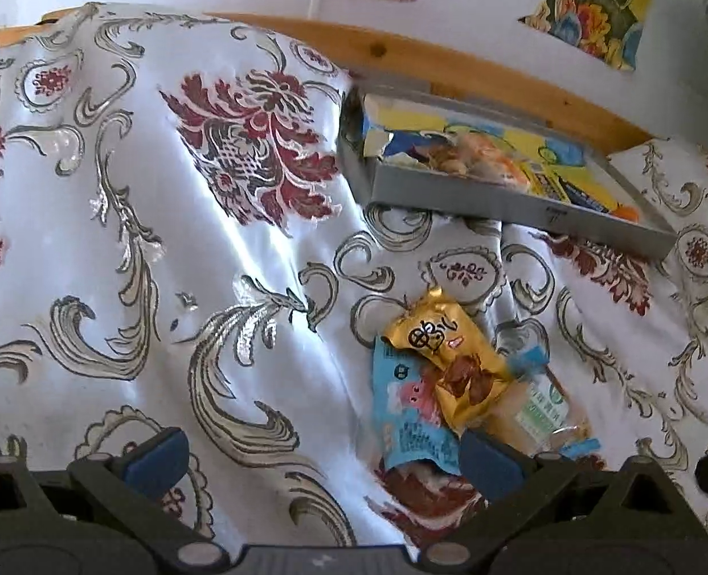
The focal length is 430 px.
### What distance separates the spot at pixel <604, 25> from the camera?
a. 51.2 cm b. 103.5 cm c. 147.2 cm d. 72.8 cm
a

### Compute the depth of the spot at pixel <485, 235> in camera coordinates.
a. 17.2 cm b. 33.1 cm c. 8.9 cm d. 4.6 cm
b

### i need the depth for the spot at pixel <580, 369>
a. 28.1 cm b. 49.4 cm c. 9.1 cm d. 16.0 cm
a

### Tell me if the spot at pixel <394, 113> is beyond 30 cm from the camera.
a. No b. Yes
b

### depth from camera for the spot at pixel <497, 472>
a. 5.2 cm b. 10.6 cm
b

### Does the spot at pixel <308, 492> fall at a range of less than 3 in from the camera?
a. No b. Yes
a

